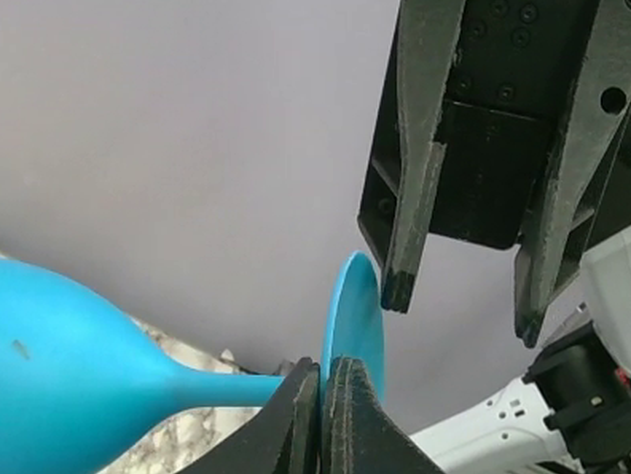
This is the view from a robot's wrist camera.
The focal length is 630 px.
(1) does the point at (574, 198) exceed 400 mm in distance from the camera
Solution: no
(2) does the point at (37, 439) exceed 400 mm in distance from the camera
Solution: no
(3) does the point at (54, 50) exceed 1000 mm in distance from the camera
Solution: no
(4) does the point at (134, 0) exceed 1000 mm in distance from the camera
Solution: no
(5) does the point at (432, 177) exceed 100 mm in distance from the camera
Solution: yes
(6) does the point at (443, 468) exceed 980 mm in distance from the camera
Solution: no
